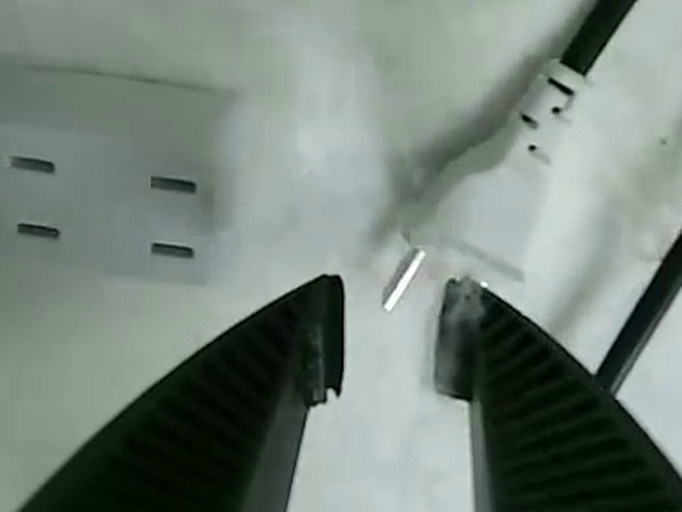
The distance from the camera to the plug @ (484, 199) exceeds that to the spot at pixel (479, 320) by 22 mm.
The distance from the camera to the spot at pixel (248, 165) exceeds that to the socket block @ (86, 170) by 21 mm.
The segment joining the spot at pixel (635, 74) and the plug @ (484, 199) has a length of 34 mm.
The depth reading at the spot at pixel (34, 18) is 137 mm.
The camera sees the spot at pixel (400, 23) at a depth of 134 mm.
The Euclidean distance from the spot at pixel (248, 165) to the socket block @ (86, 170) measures 31 mm.
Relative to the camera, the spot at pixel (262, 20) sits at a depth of 135 mm.
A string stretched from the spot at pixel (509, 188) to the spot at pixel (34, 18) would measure 89 mm.
